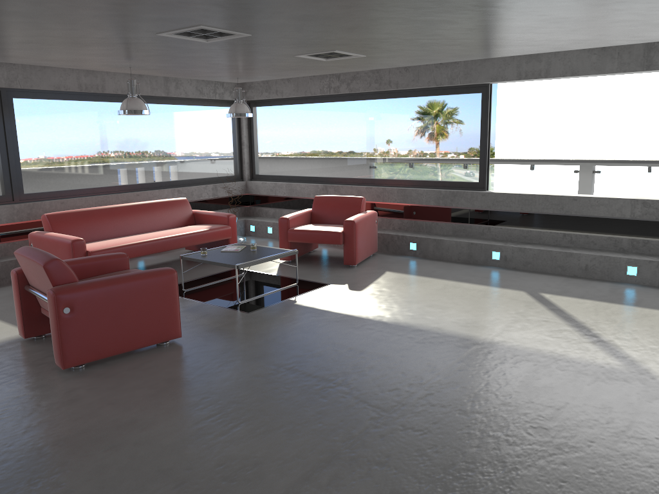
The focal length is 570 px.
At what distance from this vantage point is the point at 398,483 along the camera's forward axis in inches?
116

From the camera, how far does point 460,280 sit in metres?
7.06

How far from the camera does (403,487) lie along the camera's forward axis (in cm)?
292

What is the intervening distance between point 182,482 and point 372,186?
266 inches

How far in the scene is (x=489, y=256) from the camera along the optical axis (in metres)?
7.79

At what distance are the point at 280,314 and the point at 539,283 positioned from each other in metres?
3.18

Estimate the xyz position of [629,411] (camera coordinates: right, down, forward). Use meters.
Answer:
(1.93, 1.06, 3.68)

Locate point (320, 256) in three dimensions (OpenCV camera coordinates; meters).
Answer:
(-0.14, 0.14, 8.61)

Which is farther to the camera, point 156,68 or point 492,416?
point 156,68

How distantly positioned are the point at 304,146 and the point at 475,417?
23.7 feet

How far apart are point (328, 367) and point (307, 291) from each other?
2287 millimetres

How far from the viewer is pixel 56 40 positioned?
499 cm

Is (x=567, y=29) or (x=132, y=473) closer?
(x=132, y=473)

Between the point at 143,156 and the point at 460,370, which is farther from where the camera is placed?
the point at 143,156

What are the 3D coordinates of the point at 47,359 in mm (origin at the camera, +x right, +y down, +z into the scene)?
(-2332, 930, 4727)

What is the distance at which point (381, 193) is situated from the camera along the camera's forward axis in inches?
359

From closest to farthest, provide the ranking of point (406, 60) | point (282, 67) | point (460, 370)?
point (460, 370), point (406, 60), point (282, 67)

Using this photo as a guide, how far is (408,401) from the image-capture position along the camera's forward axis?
12.7ft

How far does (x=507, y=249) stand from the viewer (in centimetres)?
762

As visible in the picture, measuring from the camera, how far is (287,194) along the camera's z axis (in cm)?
1030

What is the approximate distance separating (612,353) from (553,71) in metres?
4.11

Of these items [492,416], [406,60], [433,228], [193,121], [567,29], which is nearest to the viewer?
[492,416]

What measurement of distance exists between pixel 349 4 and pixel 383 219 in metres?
5.51
